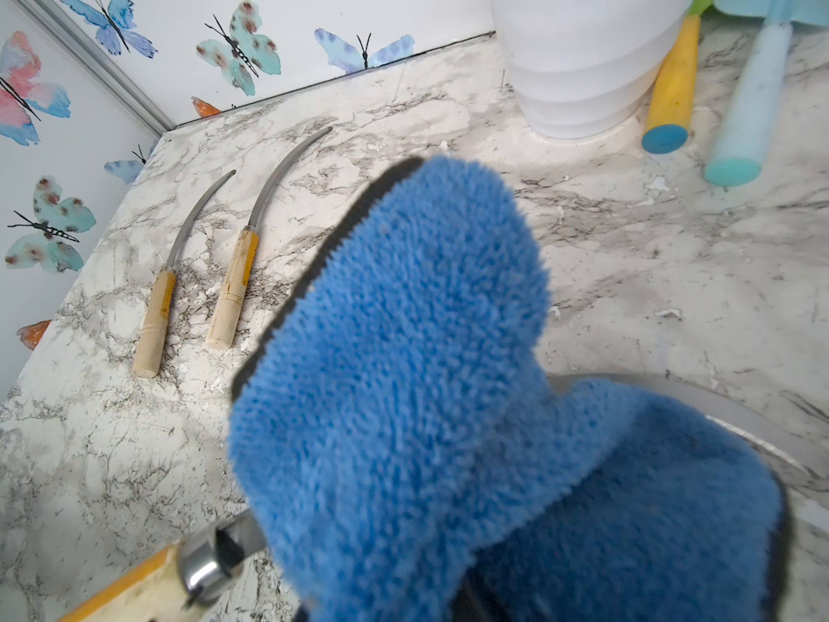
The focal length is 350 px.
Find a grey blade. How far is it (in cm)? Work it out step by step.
Pixel: (189, 221)
Opposite edges: (165, 264), (224, 174)
Apparent size = sqrt((224 - 165)**2 + (264 - 174)**2) = 108 px
Actual size ~ 14.5 cm
Distance from the camera = focal length * actual size / apparent size = 350 * 14.5 / 108 = 47.0 cm
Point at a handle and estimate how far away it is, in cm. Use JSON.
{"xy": [738, 156], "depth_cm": 20.5}
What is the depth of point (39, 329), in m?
0.57
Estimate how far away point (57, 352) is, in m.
0.49
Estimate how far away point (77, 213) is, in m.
0.61
